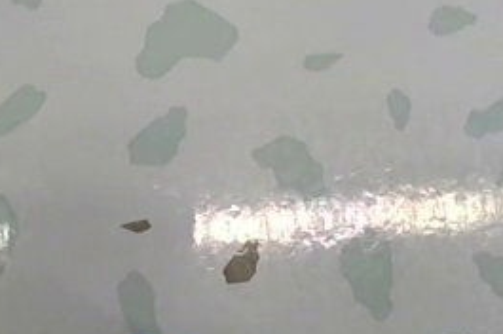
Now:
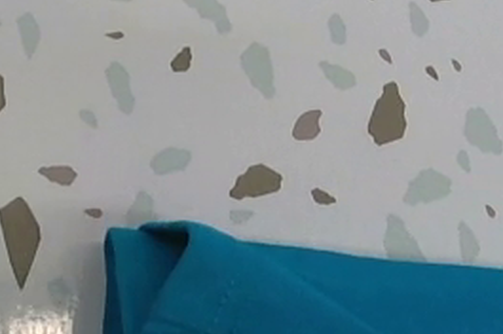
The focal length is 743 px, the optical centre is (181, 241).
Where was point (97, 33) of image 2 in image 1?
[109, 223]
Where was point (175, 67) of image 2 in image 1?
[230, 276]
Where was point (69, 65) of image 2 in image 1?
[61, 281]
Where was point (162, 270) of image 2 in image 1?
out of view
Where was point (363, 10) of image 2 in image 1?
out of view
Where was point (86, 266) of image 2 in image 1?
out of view
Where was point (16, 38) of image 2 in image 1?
out of view
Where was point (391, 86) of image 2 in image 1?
out of view
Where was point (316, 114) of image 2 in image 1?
out of view
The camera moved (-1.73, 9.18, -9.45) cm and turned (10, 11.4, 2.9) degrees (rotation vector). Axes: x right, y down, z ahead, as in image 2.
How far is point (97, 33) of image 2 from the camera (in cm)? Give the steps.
Same point in image 1: (109, 223)
Lens distortion: small
Corrected for the turn = (109, 223) rotated by (-10, -11.4, -2.9) degrees = (-45, 364)
Parallax in y = 364 - 33 = 331 px
Pixels from centre = 364 - 241 = 123 px
Depth = (focal length * move down - pixels from centre * move ahead) / parallax = (743 * 9.18 - 123 * (-9.45)) / 331 = (6820.74 - (-1162.35)) / 331 = 7983.09 / 331 = 24.1 cm
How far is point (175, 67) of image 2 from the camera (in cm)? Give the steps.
Same point in image 1: (230, 276)
Lens distortion: small
Corrected for the turn = (230, 276) rotated by (-10, -11.4, -2.9) degrees = (86, 411)
Parallax in y = 411 - 67 = 344 px
Pixels from centre = 411 - 241 = 170 px
Depth = (focal length * move down - pixels from centre * move ahead) / parallax = (743 * 9.18 - 170 * (-9.45)) / 344 = (6820.74 - (-1606.5)) / 344 = 8427.24 / 344 = 24.5 cm
